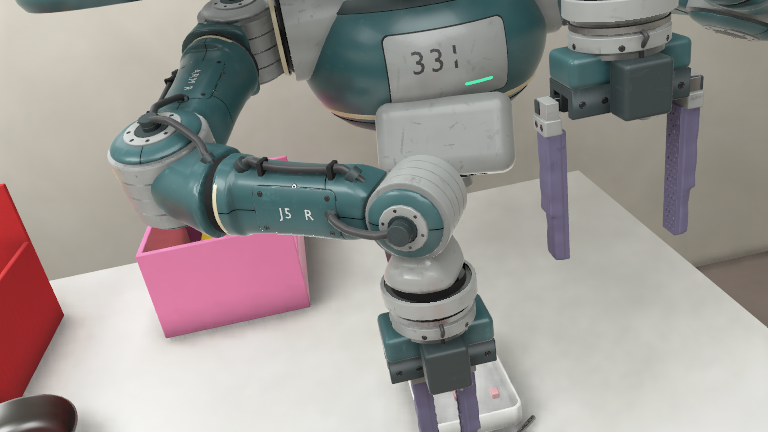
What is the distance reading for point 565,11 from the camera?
16.15 inches

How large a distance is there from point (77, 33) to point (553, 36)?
1.189 metres

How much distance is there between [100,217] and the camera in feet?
5.691

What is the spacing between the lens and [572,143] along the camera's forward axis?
1860 mm

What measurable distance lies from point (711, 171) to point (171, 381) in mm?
1753

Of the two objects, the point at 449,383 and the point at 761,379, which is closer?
the point at 449,383

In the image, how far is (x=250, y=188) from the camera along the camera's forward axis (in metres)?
0.460

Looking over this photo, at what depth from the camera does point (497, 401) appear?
0.675m

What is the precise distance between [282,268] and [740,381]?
0.544m

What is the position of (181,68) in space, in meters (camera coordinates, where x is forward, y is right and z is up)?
(0.622, -0.194, 0.141)

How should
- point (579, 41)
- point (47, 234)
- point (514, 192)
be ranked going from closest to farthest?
point (579, 41) → point (514, 192) → point (47, 234)

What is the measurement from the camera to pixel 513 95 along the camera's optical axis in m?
0.718

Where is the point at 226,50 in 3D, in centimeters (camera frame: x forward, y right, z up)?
(63.3, -15.3, 16.1)

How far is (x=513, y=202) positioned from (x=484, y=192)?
0.224 feet

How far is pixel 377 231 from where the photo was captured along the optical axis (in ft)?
1.381

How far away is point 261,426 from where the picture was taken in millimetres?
701

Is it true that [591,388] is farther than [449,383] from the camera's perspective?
Yes

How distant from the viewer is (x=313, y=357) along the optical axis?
794 millimetres

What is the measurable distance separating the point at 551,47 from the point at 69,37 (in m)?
1.207

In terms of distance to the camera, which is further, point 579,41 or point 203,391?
point 203,391

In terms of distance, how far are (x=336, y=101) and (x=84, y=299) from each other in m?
0.577

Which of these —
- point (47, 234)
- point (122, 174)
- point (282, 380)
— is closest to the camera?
point (122, 174)

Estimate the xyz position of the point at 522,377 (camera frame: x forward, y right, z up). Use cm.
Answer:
(70.6, 15.1, -17.6)
